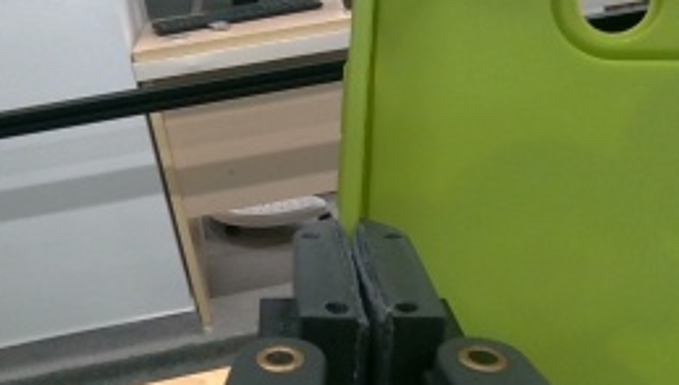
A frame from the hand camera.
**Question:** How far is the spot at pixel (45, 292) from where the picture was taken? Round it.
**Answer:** Approx. 135 cm

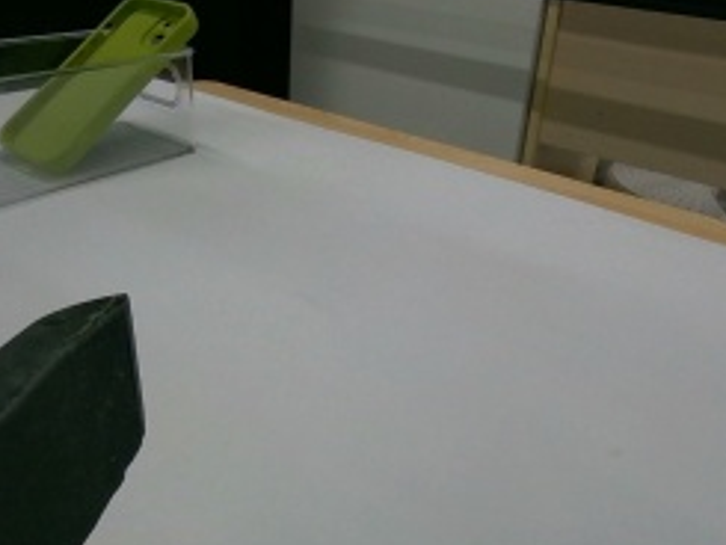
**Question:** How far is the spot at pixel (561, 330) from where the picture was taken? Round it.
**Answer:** Approx. 30 cm

